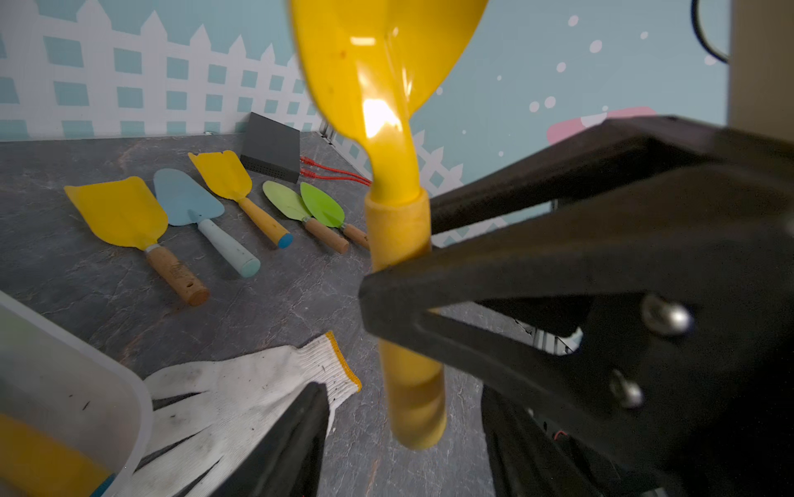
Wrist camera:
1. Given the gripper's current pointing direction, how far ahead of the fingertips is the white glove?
4.8 inches
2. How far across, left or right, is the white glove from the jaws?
Left: 6.0 inches
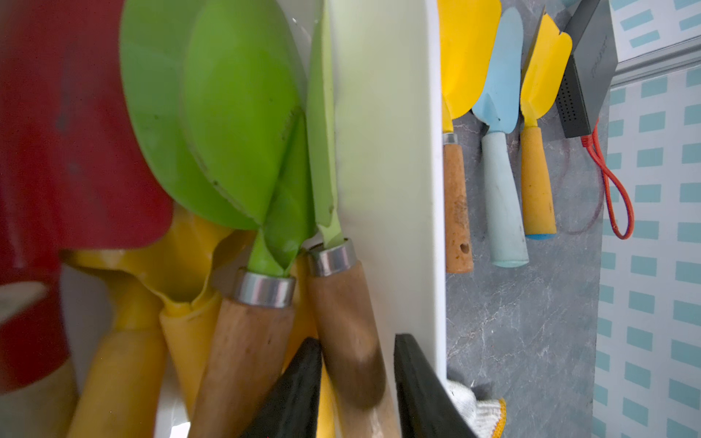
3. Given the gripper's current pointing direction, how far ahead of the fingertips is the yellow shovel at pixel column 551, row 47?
8.8 inches
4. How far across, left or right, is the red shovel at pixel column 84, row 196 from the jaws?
Left: 2.7 inches
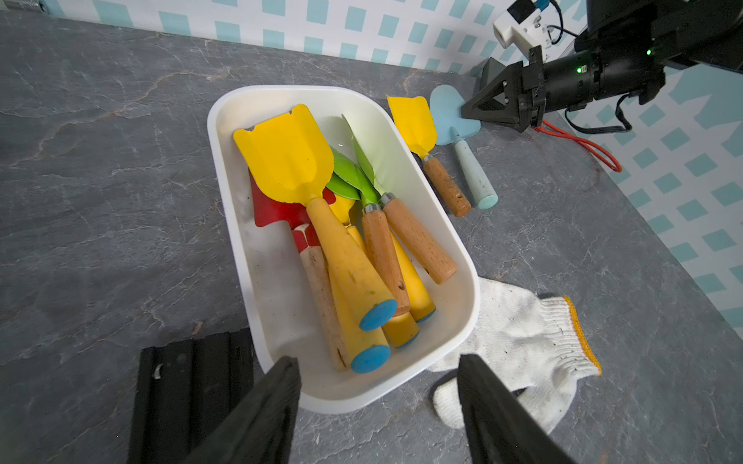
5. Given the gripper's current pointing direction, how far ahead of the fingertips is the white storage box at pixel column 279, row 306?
3.7 inches
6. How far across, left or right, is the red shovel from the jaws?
Left: 3.3 inches
